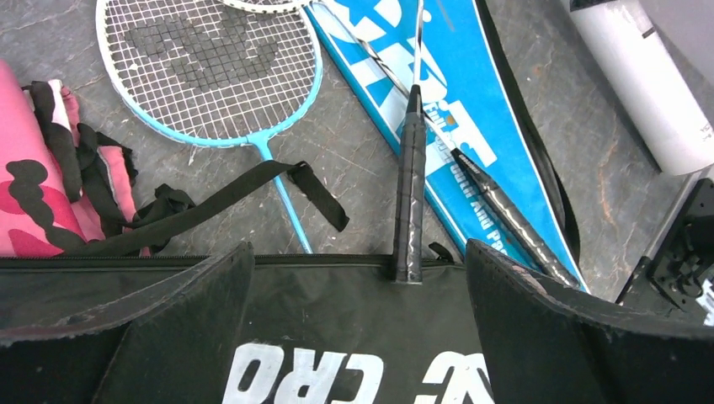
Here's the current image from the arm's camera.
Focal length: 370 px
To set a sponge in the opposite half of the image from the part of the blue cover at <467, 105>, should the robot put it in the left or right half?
Left

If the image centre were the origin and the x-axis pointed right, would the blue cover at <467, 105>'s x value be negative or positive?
Positive

